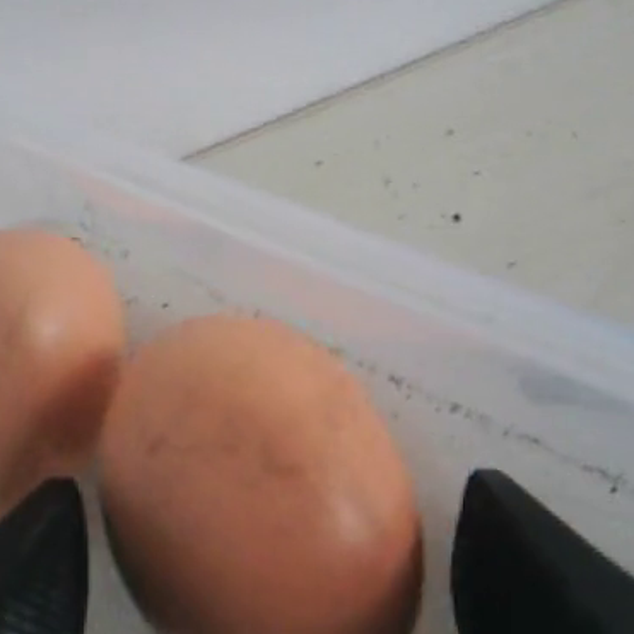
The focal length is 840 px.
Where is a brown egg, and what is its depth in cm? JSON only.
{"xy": [262, 516], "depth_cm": 10.0}
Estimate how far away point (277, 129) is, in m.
0.177
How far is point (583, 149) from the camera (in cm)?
15.1
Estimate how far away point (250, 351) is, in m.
0.112
